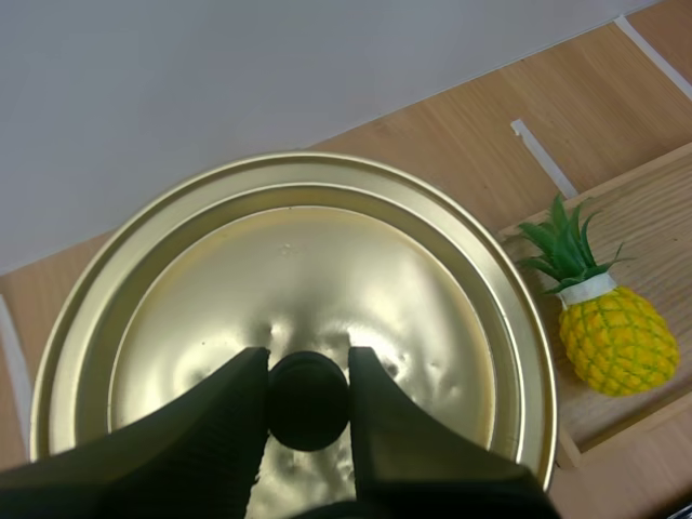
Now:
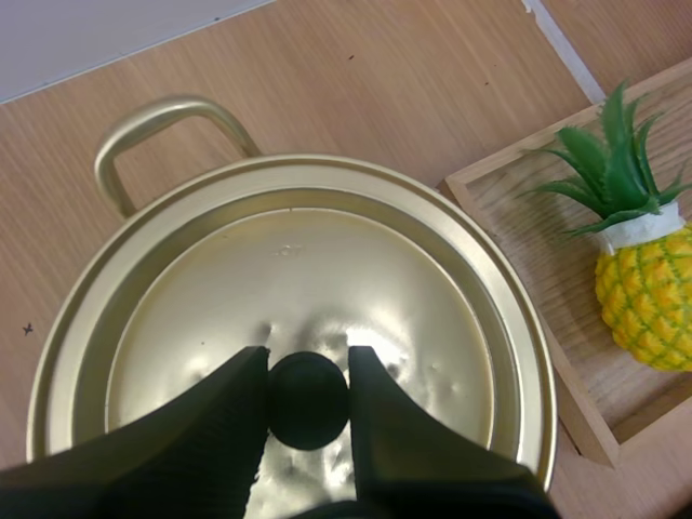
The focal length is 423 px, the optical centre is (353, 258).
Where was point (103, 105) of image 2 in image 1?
hidden
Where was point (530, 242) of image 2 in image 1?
hidden
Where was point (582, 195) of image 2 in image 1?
[547, 267]
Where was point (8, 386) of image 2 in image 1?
hidden
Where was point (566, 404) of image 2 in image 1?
hidden
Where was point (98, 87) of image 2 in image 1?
hidden
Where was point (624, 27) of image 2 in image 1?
[592, 143]
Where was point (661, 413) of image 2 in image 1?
[616, 432]
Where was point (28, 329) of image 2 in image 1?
hidden
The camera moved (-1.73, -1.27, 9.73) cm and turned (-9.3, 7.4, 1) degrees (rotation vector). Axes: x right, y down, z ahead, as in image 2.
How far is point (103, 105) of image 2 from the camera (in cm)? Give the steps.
In image 1: hidden, so can't triangulate
Estimated depth: about 22.5 cm
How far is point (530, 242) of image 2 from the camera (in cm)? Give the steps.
In image 1: hidden, so can't triangulate
Estimated depth: about 22.9 cm
